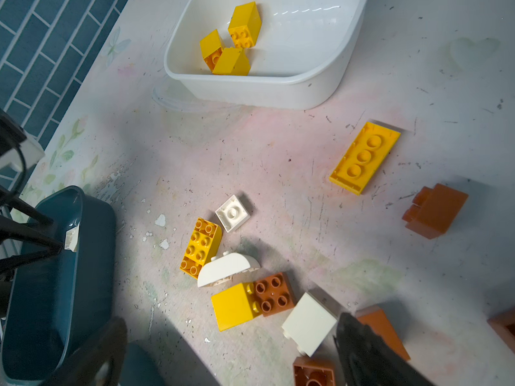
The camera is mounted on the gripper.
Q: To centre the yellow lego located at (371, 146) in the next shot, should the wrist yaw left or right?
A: right
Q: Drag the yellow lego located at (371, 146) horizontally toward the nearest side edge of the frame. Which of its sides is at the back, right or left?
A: left
